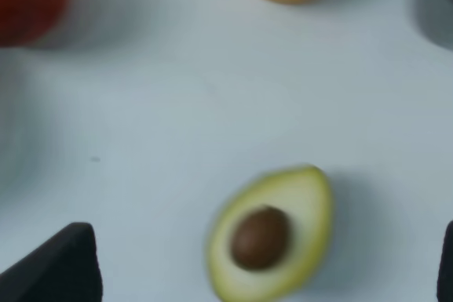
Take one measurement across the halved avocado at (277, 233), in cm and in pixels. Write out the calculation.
Real size: about 6.9 cm
Edge pixels: (211, 233), (330, 233)
Size in pixels = 330 - 211 = 119 px
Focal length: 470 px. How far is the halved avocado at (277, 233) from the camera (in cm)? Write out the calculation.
Distance = focal length * real size / size in pixels = 470 * 6.9 / 119 = 27.3 cm
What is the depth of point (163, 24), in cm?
31.3
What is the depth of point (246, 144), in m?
0.305
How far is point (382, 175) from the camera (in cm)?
29.3
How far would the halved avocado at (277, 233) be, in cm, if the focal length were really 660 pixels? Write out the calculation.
Distance = focal length * real size / size in pixels = 660 * 6.9 / 119 = 38.3 cm
